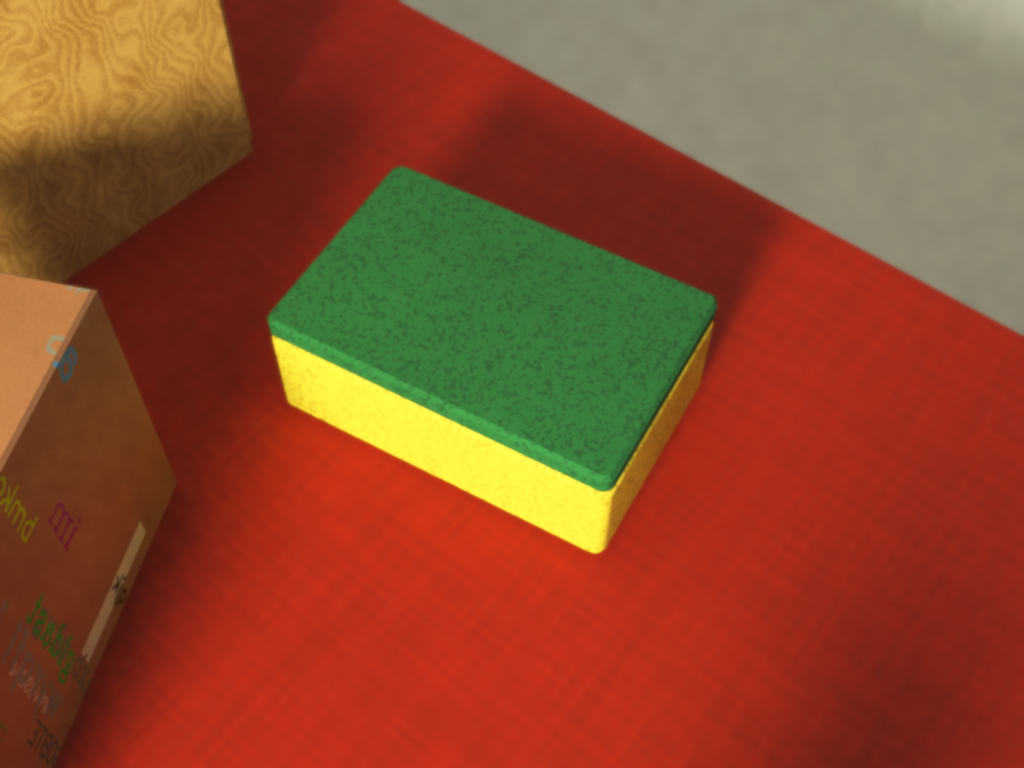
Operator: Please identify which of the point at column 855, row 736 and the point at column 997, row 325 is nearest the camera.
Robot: the point at column 855, row 736
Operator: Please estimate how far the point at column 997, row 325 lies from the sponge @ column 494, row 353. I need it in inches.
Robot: approx. 5.5 inches
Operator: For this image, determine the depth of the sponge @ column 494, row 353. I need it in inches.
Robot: approx. 10.9 inches
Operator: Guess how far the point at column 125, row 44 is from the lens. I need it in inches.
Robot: approx. 11.9 inches
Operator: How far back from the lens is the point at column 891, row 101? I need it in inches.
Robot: approx. 29.5 inches
